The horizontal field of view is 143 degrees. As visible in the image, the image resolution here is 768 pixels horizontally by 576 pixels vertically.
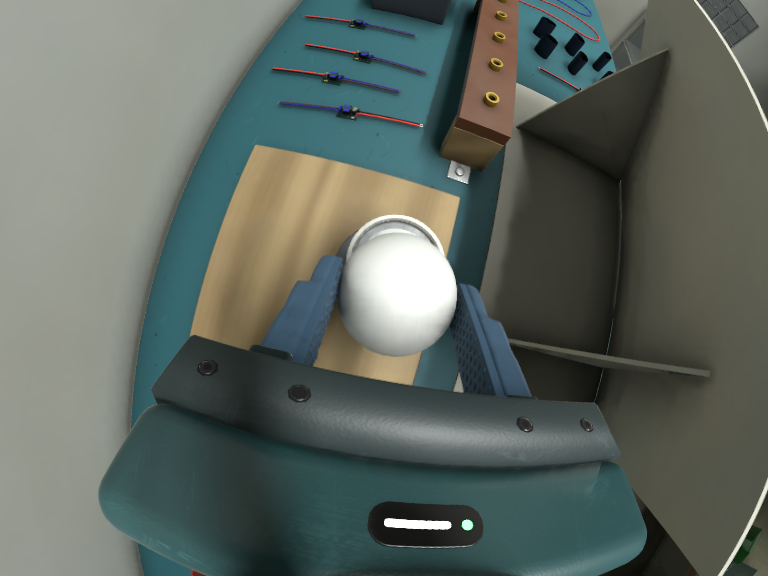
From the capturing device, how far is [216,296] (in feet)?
0.86

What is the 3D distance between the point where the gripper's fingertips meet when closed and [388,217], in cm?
5.3

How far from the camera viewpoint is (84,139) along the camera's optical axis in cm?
13.0

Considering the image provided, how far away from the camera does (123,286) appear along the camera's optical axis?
0.747 feet

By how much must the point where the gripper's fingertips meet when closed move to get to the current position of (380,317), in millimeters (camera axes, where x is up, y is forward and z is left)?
(-12, -30, 8)

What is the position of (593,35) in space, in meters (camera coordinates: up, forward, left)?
(0.515, 0.368, -0.427)

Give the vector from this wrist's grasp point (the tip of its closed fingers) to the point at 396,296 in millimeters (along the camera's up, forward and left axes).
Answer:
(-4, -32, 2)

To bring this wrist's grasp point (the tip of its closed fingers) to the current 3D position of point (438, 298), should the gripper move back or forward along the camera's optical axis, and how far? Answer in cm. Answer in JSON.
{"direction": "back", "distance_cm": 2.8}

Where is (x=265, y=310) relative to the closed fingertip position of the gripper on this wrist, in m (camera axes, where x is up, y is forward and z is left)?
(-0.021, 0.112, 0.114)

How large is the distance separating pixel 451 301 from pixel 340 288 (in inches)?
1.94

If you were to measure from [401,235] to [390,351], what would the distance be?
5.2cm

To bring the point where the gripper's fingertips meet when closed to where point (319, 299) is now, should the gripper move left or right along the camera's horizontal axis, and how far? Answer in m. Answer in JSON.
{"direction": "left", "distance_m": 0.030}

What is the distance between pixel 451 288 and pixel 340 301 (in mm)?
49

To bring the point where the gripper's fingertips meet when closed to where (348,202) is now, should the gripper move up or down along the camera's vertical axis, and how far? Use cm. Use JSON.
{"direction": "up", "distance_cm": 8.0}

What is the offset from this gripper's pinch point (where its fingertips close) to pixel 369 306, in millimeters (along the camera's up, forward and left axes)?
(-8, -30, 13)

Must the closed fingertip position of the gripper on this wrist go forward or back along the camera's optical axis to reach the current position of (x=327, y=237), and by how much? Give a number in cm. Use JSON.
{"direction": "forward", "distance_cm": 12.2}

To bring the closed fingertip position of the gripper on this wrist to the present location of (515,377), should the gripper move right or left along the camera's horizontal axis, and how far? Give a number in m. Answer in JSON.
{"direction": "right", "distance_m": 0.037}

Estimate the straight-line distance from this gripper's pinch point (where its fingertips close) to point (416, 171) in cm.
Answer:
19.2

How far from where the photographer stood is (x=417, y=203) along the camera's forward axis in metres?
0.28

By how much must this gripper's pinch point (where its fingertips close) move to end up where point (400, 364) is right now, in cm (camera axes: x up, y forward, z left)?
(-6.9, 11.7, -0.8)
